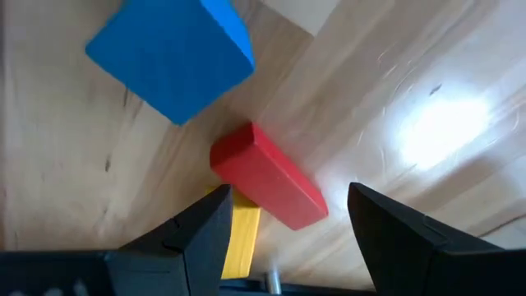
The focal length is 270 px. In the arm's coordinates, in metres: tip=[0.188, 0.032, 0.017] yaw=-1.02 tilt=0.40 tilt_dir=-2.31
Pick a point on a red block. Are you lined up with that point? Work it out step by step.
Red block: at (267, 178)
Going straight down, the gripper lands at: (284, 156)
Error right in the picture ~ -0.009 m
Error up in the picture ~ -0.006 m
Picture right, in the arm's axes = (cos(yaw), sin(yaw)) = (cos(-1.02), sin(-1.02)) = (0.523, -0.852)
Picture up, in the arm's axes = (-sin(yaw), cos(yaw)) = (0.852, 0.523)
Move = error right * picture right + error up * picture up = -0.009 * (0.523, -0.852) + (-0.006) * (0.852, 0.523) = (-0.010, 0.005) m
Goal = tip + move = (0.188, 0.032) + (-0.010, 0.005) = (0.178, 0.037) m
Distance to move = sqrt((-0.010)**2 + 0.005**2) = 0.011 m
Lined up (within 0.02 m)? 0.011 < 0.02, so yes
